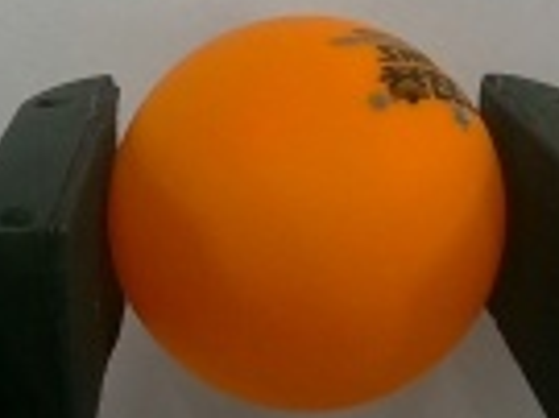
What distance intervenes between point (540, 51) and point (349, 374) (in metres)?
0.059

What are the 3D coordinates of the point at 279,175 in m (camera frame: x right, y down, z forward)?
(0.000, -0.003, 0.083)

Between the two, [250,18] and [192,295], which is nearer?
[192,295]

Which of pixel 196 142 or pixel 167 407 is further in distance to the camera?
pixel 167 407

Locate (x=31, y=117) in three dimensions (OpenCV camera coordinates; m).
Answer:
(-0.026, -0.010, 0.094)

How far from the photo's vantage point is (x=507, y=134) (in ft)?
0.315

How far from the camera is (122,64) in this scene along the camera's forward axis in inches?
4.94

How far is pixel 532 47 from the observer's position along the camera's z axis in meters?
0.123

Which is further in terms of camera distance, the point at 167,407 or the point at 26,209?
the point at 167,407

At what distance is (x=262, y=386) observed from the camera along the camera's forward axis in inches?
3.52

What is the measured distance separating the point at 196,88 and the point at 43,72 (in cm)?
4.5

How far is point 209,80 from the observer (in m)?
0.089

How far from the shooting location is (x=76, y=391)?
0.258 feet

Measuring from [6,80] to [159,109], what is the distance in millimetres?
45

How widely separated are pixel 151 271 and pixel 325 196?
19 millimetres

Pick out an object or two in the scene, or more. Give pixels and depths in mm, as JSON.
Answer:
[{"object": "orange ball", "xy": [308, 217], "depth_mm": 83}]

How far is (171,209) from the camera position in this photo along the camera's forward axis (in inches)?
3.41

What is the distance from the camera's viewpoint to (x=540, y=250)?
0.291 feet
